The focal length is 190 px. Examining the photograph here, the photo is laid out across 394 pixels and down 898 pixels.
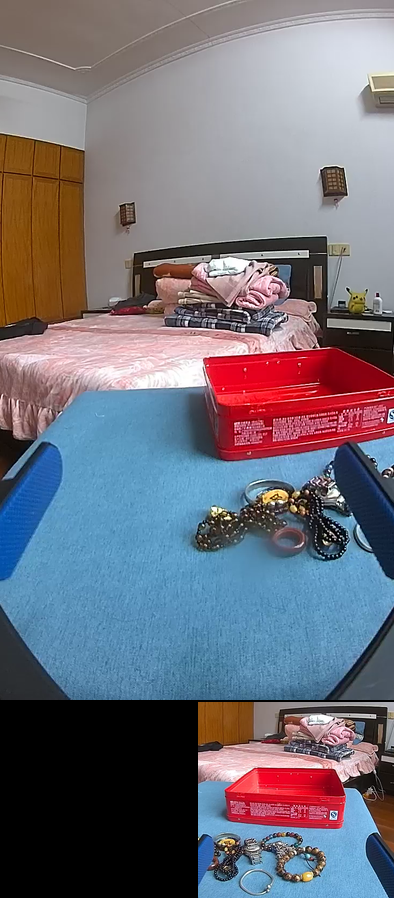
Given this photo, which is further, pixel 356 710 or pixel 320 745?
pixel 356 710

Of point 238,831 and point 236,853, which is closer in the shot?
point 236,853

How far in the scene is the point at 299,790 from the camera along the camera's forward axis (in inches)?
22.44

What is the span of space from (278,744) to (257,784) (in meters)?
2.005

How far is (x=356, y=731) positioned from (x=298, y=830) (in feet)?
7.266

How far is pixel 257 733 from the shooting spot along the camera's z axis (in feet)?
12.371

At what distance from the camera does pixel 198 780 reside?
3.740 ft

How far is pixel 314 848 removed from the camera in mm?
292

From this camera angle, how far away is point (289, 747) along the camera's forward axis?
1.716m

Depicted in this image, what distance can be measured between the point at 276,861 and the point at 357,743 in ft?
7.304

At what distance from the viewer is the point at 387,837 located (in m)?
1.208

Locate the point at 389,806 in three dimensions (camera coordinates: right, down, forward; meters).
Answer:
(0.925, 0.076, 1.706)

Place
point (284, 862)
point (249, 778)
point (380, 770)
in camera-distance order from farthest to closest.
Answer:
point (380, 770) > point (249, 778) > point (284, 862)

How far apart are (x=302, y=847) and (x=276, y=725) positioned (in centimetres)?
342.3

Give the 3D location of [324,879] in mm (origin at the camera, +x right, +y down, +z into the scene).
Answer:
(39, 108, 238)

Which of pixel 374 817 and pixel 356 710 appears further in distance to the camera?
pixel 356 710

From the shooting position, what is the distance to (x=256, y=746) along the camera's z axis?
7.258 ft

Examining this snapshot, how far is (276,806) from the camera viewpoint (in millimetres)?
358

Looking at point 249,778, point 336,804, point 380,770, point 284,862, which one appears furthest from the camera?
point 380,770

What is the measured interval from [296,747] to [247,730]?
250.0cm

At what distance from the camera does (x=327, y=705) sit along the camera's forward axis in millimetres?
2568

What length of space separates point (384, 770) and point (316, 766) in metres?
1.070

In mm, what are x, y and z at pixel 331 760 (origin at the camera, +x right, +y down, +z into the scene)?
(282, -309, 1470)
